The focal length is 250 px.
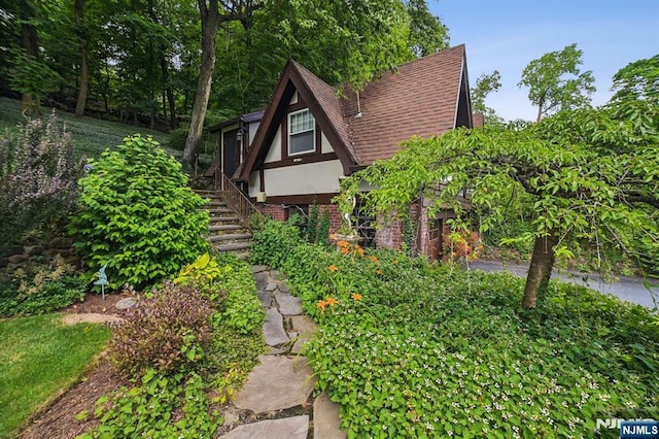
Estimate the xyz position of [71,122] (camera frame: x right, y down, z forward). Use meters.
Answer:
(-11.25, -4.25, 10.82)

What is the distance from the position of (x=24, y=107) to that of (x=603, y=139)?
14.5 meters

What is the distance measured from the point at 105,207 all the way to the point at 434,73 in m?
8.51

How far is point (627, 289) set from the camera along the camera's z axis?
691cm

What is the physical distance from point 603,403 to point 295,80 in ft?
26.8

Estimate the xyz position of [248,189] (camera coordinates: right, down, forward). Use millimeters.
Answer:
(-3030, -1139, 9297)

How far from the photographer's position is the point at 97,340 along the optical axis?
2904 mm

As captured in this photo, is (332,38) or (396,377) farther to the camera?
(332,38)

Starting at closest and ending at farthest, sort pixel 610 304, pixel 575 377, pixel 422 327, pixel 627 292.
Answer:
1. pixel 575 377
2. pixel 422 327
3. pixel 610 304
4. pixel 627 292

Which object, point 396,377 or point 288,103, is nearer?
point 396,377

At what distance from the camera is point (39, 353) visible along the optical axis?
2.61m

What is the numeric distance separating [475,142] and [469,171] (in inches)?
11.7

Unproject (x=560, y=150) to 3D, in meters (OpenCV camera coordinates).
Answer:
(1.92, -0.57, 2.06)

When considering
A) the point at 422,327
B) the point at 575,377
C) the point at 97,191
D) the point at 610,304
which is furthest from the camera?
the point at 97,191

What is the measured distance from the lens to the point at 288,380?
2.63 m

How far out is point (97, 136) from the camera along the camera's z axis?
32.5 ft

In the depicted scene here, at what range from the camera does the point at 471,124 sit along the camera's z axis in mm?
8922

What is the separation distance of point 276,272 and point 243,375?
9.71 ft

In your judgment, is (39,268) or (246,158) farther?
(246,158)

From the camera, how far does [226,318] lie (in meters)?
3.47

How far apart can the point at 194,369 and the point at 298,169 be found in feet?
19.7

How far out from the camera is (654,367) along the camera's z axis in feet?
6.98

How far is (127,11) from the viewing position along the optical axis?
1088 cm
